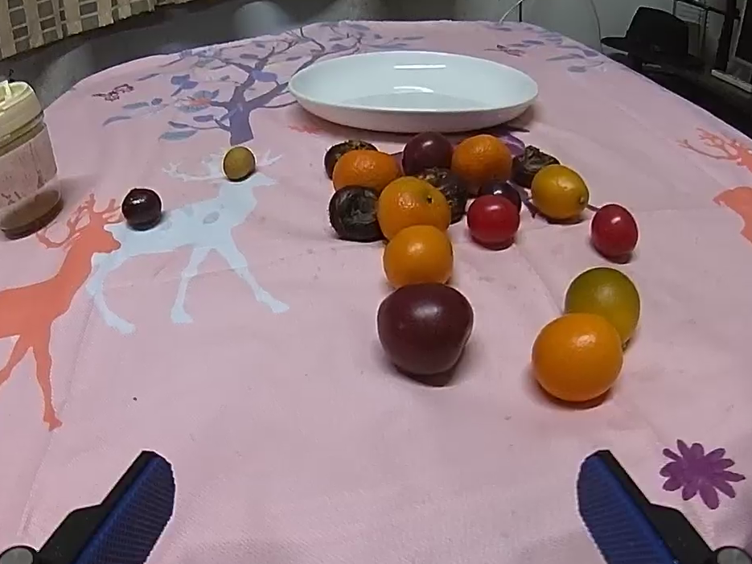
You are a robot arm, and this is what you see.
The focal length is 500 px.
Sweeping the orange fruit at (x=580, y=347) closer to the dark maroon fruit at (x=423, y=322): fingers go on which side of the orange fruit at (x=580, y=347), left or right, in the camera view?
right
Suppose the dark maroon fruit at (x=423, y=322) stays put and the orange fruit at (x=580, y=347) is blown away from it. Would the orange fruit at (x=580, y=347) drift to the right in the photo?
yes
